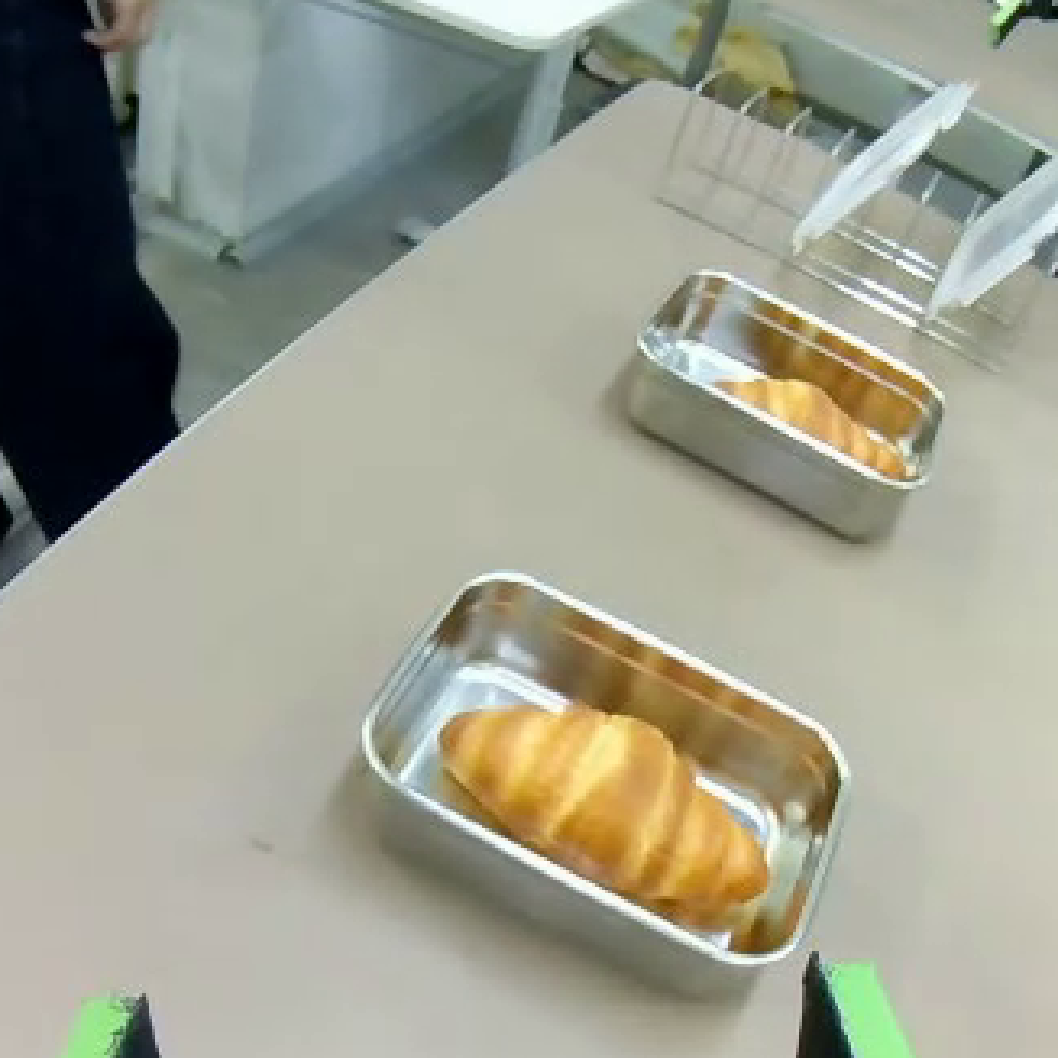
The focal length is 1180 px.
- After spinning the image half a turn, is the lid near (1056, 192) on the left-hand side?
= yes
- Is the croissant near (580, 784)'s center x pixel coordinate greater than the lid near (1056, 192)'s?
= no
